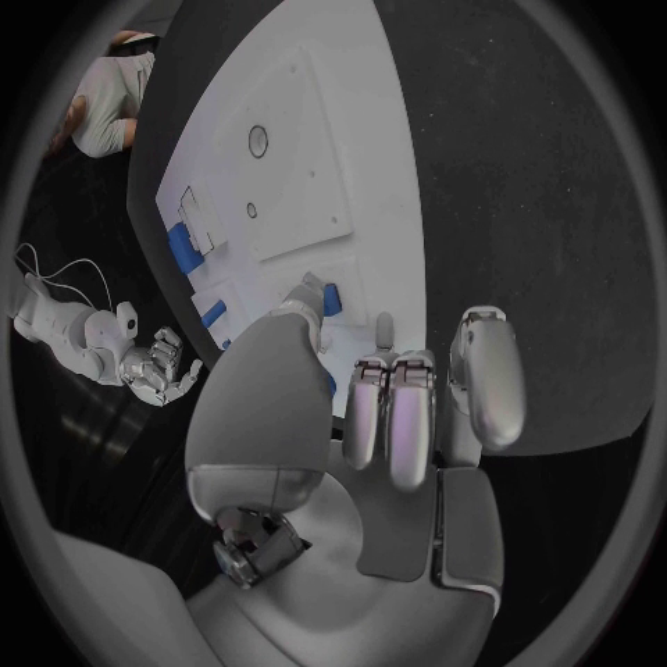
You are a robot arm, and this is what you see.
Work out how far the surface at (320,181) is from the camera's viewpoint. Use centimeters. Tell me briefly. The depth of the surface at (320,181) is 11.5cm.
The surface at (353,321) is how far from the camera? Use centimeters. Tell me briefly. The estimated depth of the surface at (353,321) from the camera is 16.8cm.
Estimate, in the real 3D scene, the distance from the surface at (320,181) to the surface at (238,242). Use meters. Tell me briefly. Between the surface at (320,181) and the surface at (238,242), the distance is 0.124m.
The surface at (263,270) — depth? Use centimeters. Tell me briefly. The camera sees the surface at (263,270) at a depth of 19.5cm.
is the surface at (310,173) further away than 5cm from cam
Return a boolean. True
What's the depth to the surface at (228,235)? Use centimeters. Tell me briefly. Seen from the camera, the surface at (228,235) lies at a depth of 18.8cm.
